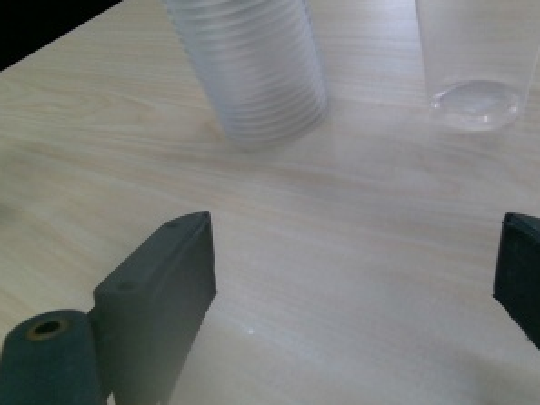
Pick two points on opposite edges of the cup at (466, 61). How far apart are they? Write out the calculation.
Actual size ≈ 4.8 cm
Edge pixels: (424, 61), (535, 61)
Apparent size = 535 - 424 = 111 px
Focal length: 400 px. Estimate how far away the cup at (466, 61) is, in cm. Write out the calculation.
Distance = focal length · actual size / apparent size = 400 · 4.8 / 111 = 17.3 cm
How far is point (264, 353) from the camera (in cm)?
14.1
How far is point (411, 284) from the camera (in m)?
0.15
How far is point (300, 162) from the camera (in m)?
0.21
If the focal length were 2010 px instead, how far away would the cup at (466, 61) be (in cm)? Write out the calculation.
Distance = focal length · actual size / apparent size = 2010 · 4.8 / 111 = 86.9 cm
